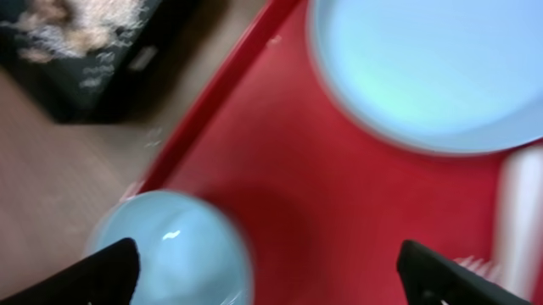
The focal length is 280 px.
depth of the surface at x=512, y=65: 18.3 cm.
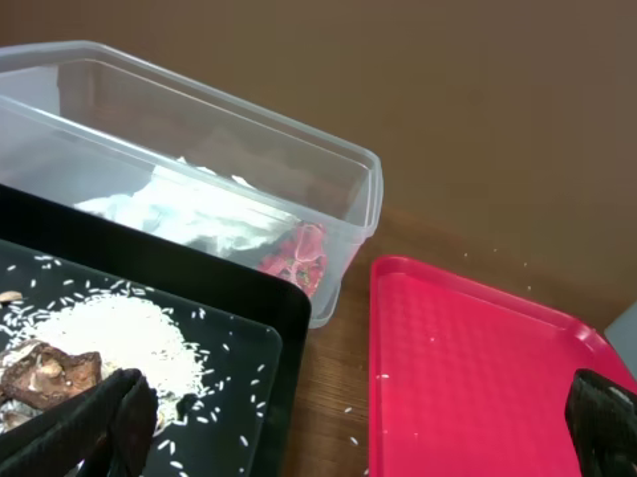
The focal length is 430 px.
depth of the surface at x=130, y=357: 27.5 cm.
